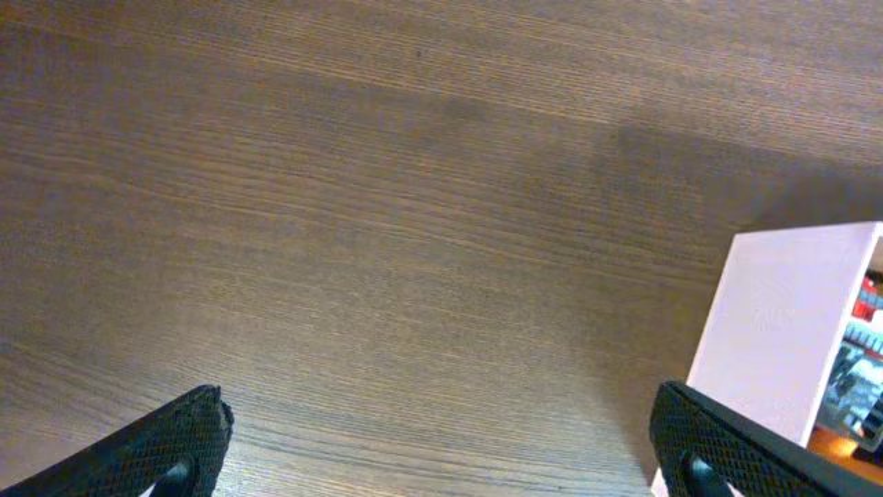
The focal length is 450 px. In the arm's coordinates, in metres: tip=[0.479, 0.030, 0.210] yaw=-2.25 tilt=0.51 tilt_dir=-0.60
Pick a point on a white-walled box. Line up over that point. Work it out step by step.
White-walled box: at (789, 285)
Spot straight below the gripper: (454, 314)
Offset right in the image ≈ 0.185 m
Offset up in the image ≈ 0.024 m
Image right, in the arm's axes = (cos(yaw), sin(yaw)) = (cos(-2.25), sin(-2.25)) = (-0.628, -0.778)
Image up, in the arm's axes = (-sin(yaw), cos(yaw)) = (0.778, -0.628)
Move = offset right * image right + offset up * image up = 0.185 * (-0.628, -0.778) + 0.024 * (0.778, -0.628) = (-0.098, -0.159) m
Goal = tip + move = (0.479, 0.030) + (-0.098, -0.159) = (0.381, -0.129) m
Length of the move = sqrt((-0.098)^2 + (-0.159)^2) = 0.187 m
Already lined up (within 0.02 m)? 0.187 >= 0.02, so no
